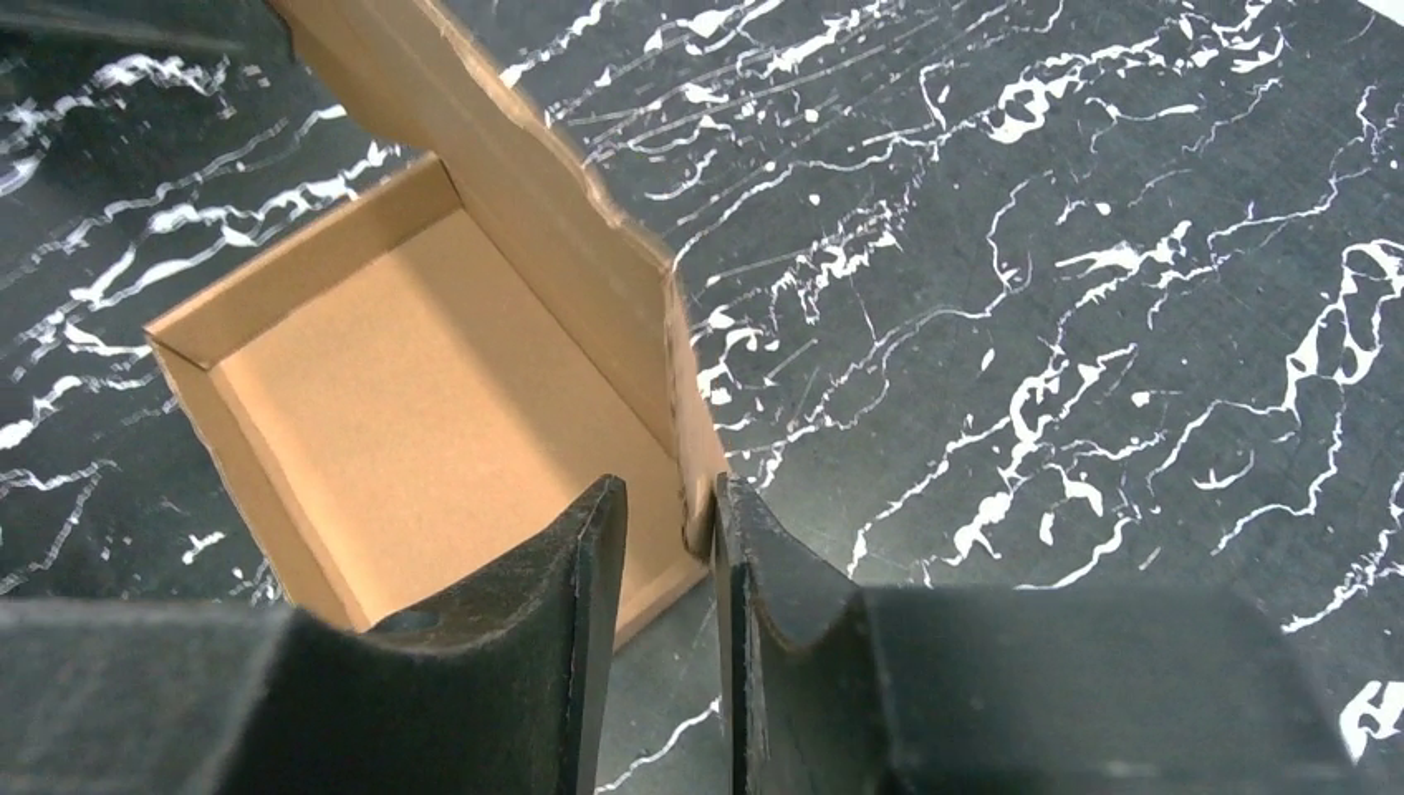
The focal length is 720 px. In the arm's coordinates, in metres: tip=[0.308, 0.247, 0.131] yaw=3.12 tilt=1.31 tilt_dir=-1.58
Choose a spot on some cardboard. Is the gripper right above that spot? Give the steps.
Cardboard: pixel (431, 365)
Where the gripper would land: (693, 593)
Error right in the picture ≈ -0.106 m
Error up in the picture ≈ 0.092 m
Picture right, in the arm's axes = (cos(yaw), sin(yaw)) = (cos(3.12), sin(3.12)) = (-1.000, 0.022)
Picture up, in the arm's axes = (-sin(yaw), cos(yaw)) = (-0.022, -1.000)
Move = error right × picture right + error up × picture up = -0.106 × (-1.000, 0.022) + 0.092 × (-0.022, -1.000) = (0.104, -0.094) m
Goal = tip + move = (0.308, 0.247) + (0.104, -0.094) = (0.412, 0.153) m
Length of the move = √(0.104² + (-0.094)²) = 0.140 m
Lined up (within 0.02 m)? 0.140 ≥ 0.02, so no
